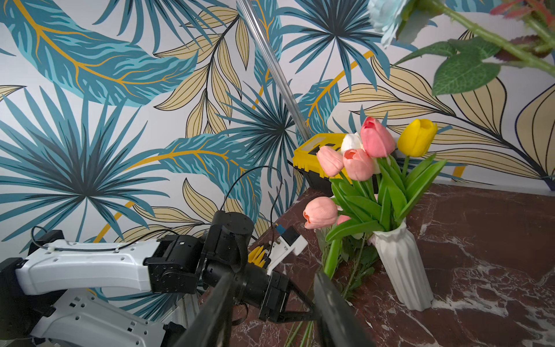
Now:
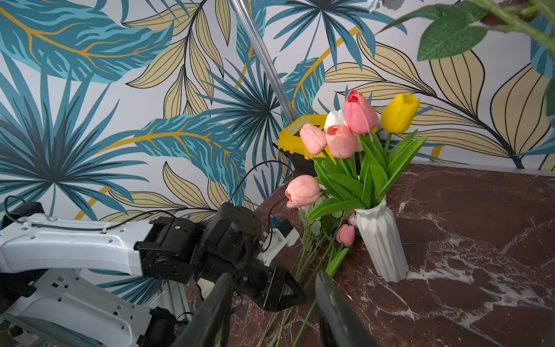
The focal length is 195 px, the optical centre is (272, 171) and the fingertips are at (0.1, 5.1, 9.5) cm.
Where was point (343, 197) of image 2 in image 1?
[361, 219]
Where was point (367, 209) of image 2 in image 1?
[386, 231]
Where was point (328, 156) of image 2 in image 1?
[345, 178]
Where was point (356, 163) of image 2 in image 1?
[373, 185]
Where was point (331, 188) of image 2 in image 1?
[349, 209]
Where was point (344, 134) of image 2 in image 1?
[362, 158]
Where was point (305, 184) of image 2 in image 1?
[323, 206]
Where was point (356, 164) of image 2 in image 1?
[374, 186]
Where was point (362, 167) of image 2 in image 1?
[380, 189]
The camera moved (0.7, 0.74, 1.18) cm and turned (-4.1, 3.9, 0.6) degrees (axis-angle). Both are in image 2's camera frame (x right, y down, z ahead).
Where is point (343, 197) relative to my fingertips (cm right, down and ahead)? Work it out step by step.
Match in image 1: (361, 219)
Lens distortion: small
With the camera's turn undone = (361, 219) rotated by (4.1, -3.9, -0.6) degrees = (345, 202)
Disparity in y = 202 - 197 = 5 px, too small to triangulate
Depth by eye ≈ 27.6 cm
Right of the camera ≈ 10.0 cm
Down from the camera ≈ 3.5 cm
Offset = (right, down, depth) - fingertips = (10.0, 3.5, 27.6) - (0.1, 5.1, 9.5) = (9.9, -1.6, 18.1) cm
Between the fingers? no
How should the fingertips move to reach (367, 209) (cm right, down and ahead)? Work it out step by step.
Match in image 1: (386, 231)
Lens distortion: small
With the camera's turn undone = (386, 231) rotated by (4.1, -3.9, -0.6) degrees = (367, 213)
Disparity in y = 213 - 209 = 4 px, too small to triangulate
Depth by eye ≈ 30.8 cm
Right of the camera ≈ 14.9 cm
Down from the camera ≈ 5.6 cm
Offset = (right, down, depth) - fingertips = (14.9, 5.6, 30.8) - (0.1, 5.1, 9.5) = (14.8, 0.5, 21.3) cm
Between the fingers? no
